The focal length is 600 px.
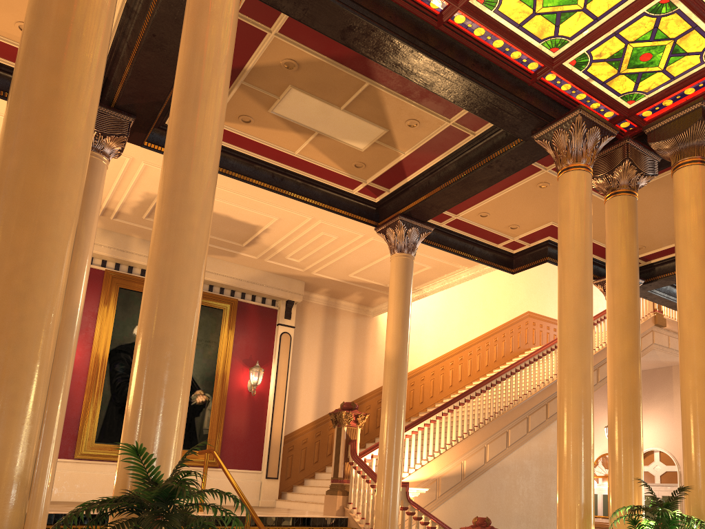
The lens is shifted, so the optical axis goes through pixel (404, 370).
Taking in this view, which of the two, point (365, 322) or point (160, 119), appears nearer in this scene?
point (160, 119)

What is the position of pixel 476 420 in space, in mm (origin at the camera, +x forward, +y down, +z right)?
(11090, 913, 1429)

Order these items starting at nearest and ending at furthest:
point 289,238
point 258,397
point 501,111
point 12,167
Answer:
point 12,167
point 501,111
point 289,238
point 258,397

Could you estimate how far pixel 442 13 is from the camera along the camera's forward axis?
539 cm

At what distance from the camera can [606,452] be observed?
58.8 ft

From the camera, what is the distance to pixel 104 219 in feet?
33.9

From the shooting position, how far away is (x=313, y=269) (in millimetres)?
12259

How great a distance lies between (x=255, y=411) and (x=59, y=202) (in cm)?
1001

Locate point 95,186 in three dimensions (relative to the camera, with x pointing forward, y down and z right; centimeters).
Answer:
(648, -200, -332)

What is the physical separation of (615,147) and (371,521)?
224 inches

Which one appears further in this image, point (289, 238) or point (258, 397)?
point (258, 397)

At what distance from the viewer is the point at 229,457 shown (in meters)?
11.9

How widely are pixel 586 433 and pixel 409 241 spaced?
4.36 m

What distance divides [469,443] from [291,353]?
4.50 m

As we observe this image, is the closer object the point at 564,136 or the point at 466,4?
the point at 466,4

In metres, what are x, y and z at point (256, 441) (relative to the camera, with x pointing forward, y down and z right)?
(12.30, 1.44, -2.92)

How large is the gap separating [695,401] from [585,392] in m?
1.00

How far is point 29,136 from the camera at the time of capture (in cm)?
255

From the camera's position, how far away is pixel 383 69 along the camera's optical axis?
20.3 feet

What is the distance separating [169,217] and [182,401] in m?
1.15

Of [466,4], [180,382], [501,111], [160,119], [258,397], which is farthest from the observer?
[258,397]

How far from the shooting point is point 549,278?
1884 centimetres

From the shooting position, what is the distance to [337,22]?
17.1ft
